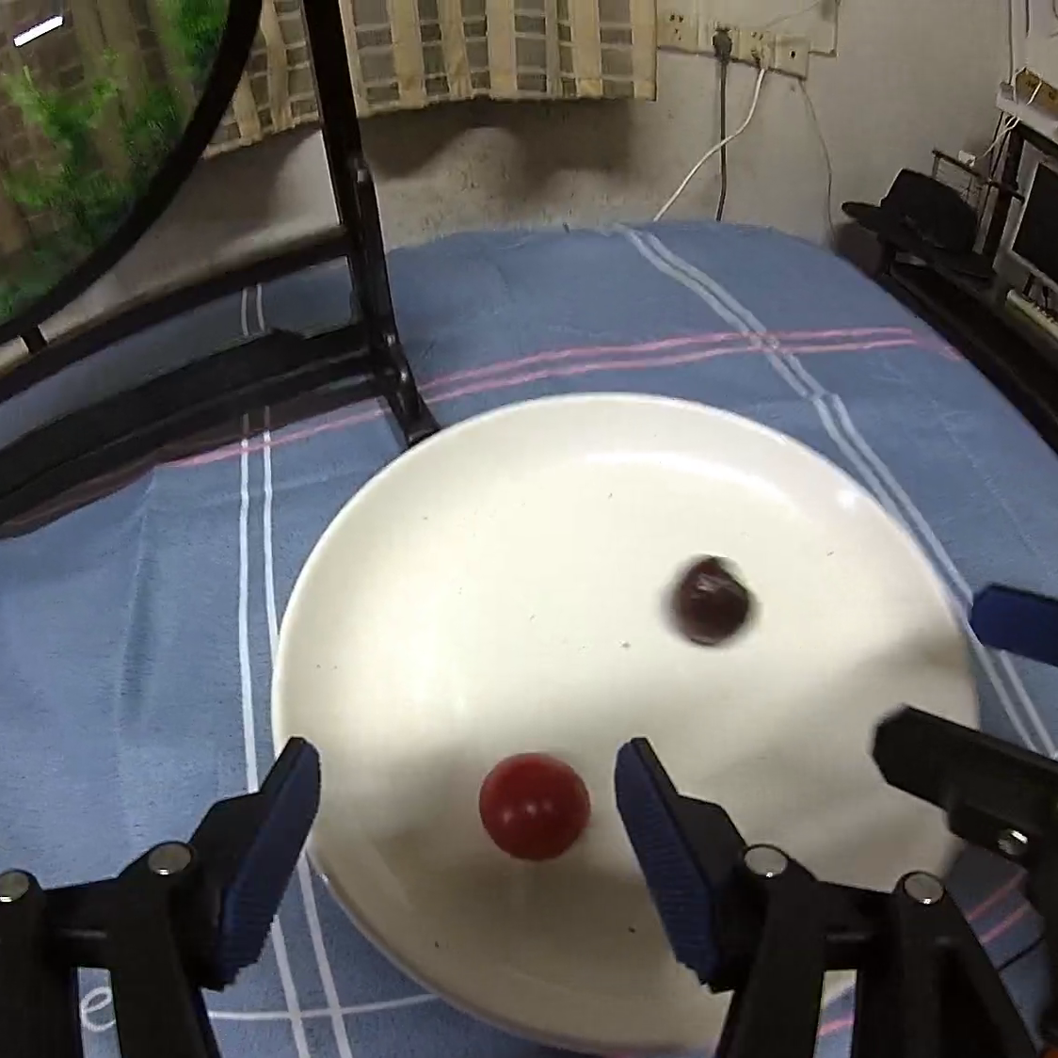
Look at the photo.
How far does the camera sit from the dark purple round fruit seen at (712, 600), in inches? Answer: approximately 7.6 in
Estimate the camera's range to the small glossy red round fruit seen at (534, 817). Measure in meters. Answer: approximately 0.156 m
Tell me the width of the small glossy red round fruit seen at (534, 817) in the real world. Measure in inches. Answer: approximately 1.3 in
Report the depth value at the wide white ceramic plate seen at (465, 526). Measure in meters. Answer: approximately 0.237 m
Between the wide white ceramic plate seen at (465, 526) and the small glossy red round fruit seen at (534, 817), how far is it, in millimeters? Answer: approximately 124 mm
